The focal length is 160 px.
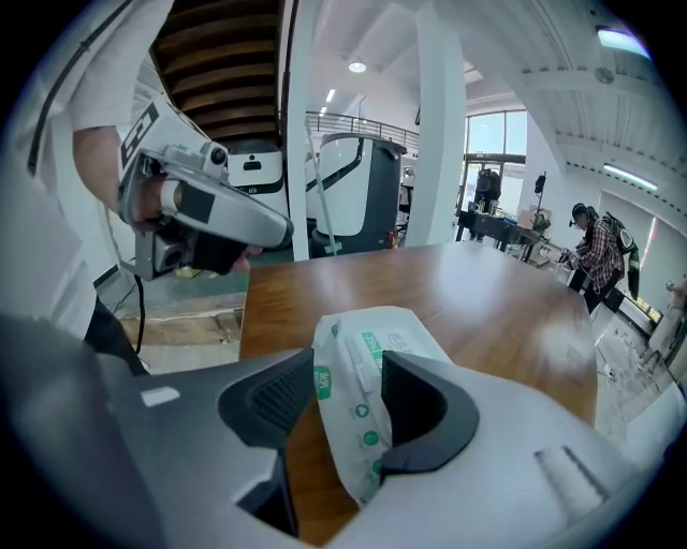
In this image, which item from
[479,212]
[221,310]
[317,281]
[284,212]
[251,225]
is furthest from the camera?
[284,212]

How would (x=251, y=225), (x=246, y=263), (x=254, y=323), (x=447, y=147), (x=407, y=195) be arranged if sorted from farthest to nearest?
(x=407, y=195), (x=447, y=147), (x=254, y=323), (x=246, y=263), (x=251, y=225)

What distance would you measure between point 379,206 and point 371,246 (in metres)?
0.335

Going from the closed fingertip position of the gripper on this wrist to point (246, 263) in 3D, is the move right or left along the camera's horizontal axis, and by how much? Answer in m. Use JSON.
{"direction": "left", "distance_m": 0.092}

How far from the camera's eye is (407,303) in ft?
0.881

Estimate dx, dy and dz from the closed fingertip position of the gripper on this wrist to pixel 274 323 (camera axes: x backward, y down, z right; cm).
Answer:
(-11.3, 2.3, -9.6)

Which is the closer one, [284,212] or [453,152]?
[453,152]

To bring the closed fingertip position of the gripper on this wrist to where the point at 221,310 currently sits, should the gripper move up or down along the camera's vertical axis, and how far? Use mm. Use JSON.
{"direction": "down", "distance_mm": 210}

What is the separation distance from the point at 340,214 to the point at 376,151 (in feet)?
1.854

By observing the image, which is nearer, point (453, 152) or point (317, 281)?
point (317, 281)

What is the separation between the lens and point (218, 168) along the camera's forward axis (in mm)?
120

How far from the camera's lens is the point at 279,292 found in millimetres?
288

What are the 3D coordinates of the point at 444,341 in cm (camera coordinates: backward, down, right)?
(-19.3, 9.7, 13.8)

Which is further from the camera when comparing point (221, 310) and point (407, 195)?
point (407, 195)

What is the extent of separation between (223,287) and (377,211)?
139.2 cm

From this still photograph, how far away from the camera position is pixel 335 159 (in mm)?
1069

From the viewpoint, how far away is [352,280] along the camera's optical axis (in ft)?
1.101

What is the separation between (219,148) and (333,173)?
117.6 centimetres

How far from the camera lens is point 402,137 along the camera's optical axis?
210.70 inches

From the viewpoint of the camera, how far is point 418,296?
0.945 ft

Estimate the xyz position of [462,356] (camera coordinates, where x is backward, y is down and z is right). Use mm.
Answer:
(-169, 110, 152)

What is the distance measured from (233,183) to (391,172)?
136.7 centimetres

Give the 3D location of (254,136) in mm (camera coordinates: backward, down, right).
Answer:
(-1695, -1885, -1253)

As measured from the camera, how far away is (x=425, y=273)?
370 mm

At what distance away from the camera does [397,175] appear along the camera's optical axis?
1.168m

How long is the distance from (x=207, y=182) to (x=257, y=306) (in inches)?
8.37

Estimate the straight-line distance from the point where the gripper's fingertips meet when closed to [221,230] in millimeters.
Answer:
110
